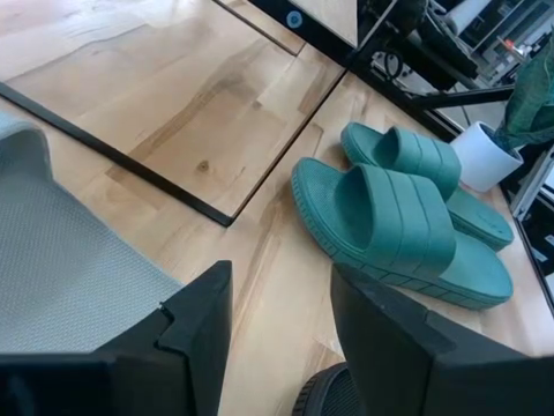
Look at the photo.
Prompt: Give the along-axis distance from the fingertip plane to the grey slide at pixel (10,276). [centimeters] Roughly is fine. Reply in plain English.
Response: Approx. 4 cm.

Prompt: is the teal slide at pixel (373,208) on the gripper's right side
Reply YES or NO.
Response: YES.

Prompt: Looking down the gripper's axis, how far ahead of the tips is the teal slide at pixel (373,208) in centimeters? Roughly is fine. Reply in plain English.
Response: I'd say 18 cm.

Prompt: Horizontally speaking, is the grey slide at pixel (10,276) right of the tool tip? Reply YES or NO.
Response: NO.

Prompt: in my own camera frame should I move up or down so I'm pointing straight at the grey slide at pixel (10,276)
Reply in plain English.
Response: Down, in its own frame.

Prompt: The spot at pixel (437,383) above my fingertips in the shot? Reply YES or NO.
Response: NO.

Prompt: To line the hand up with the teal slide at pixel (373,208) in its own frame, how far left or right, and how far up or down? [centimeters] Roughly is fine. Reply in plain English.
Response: The gripper should go 8 cm right and 4 cm down.

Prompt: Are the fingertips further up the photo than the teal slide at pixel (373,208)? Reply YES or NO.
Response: NO.

